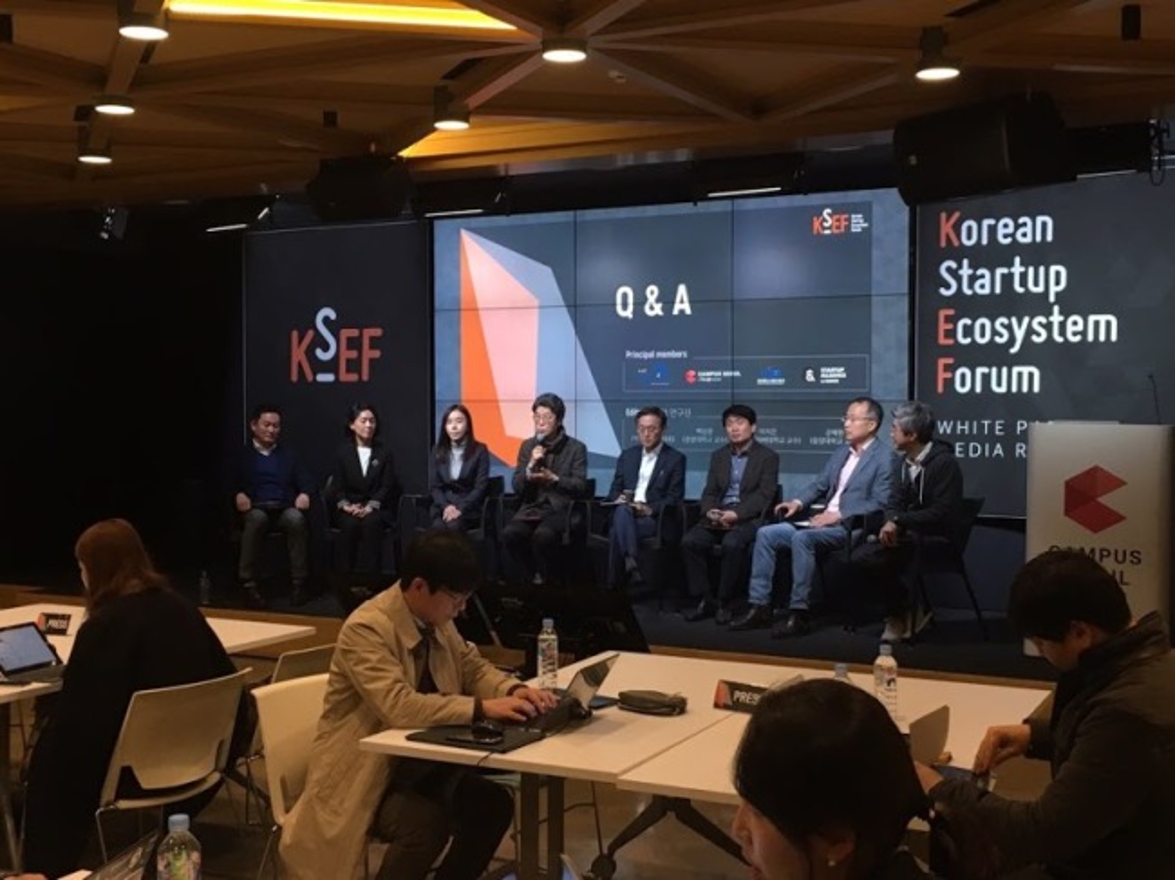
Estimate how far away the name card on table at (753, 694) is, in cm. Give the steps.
Opposite edges: (716, 684), (803, 679)
Actual size ≈ 23.5 cm
Apparent size = √((803 − 716)² + (684 − 679)²) = 87 px
Focal length ≈ 1350 px
Distance from the camera = focal length × actual size / apparent size = 1350 × 23.5 / 87 = 364.7 cm
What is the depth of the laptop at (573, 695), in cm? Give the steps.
Opposite edges: (528, 726), (618, 656)
Actual size ≈ 29.0 cm
Apparent size = √((618 − 528)² + (726 − 656)²) = 114 px
Distance from the camera = focal length × actual size / apparent size = 1350 × 29.0 / 114 = 343.4 cm
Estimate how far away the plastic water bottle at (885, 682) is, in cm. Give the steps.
Opposite edges: (889, 644), (889, 714)
Actual size ≈ 17.5 cm
Apparent size = 714 − 644 = 70 px
Distance from the camera = focal length × actual size / apparent size = 1350 × 17.5 / 70 = 337.5 cm
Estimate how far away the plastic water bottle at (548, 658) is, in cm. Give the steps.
Opposite edges: (548, 617), (547, 689)
Actual size ≈ 20.5 cm
Apparent size = √((548 − 547)² + (689 − 617)²) = 72 px
Distance from the camera = focal length × actual size / apparent size = 1350 × 20.5 / 72 = 384.4 cm
